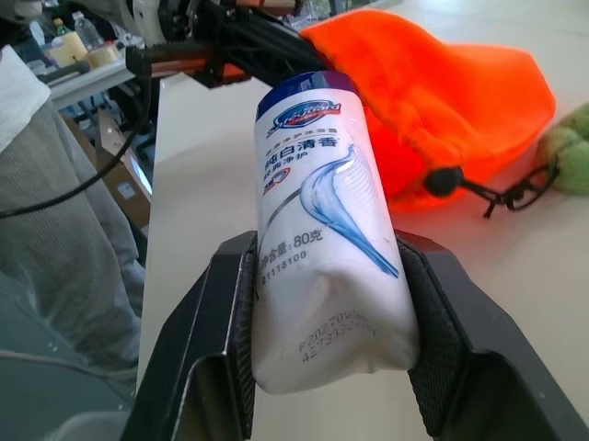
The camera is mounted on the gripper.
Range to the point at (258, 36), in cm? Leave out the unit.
16.7
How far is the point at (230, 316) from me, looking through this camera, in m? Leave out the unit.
0.062
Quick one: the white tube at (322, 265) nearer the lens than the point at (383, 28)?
yep
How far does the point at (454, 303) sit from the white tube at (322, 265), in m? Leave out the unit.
0.023
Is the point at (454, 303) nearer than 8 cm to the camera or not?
yep
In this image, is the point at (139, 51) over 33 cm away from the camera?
nope
